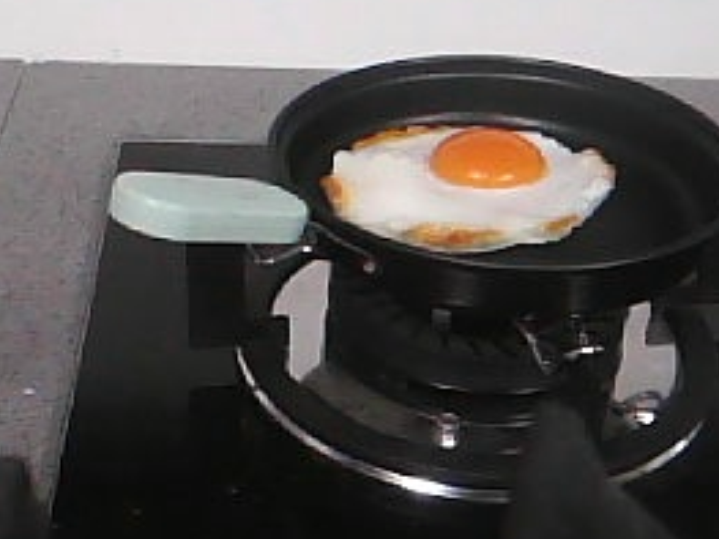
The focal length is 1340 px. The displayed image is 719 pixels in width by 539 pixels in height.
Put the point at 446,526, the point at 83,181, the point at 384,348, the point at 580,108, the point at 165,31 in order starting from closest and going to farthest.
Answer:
the point at 446,526 → the point at 384,348 → the point at 580,108 → the point at 83,181 → the point at 165,31

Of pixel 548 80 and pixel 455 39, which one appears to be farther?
pixel 455 39

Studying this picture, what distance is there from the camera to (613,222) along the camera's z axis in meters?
0.471

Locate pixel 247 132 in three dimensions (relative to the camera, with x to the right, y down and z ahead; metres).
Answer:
(-0.056, -0.069, 0.669)

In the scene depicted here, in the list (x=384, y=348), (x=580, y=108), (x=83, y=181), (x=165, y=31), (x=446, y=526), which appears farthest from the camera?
(x=165, y=31)

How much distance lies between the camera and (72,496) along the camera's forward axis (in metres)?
0.436

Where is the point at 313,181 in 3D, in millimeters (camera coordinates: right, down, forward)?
(-17, -31, 479)

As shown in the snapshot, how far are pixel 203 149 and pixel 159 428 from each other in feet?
0.705

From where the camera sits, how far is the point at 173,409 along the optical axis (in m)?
0.478

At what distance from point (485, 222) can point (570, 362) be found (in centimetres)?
5.4

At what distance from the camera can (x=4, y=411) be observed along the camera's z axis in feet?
1.560

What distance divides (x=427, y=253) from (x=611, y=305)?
2.41 inches

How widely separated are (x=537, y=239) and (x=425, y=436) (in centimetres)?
7.6

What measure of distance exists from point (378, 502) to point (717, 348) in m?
0.153

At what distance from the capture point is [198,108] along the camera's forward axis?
69.0 cm

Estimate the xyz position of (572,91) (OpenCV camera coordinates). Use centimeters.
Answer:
(8.3, -6.9, 52.5)

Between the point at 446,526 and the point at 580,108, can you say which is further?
the point at 580,108

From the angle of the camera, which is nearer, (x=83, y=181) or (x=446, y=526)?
(x=446, y=526)

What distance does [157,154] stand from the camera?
642 mm

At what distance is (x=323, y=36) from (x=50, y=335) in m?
0.280

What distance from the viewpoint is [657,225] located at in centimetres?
46.9

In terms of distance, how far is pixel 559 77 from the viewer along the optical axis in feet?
1.731

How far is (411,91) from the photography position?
0.524 metres
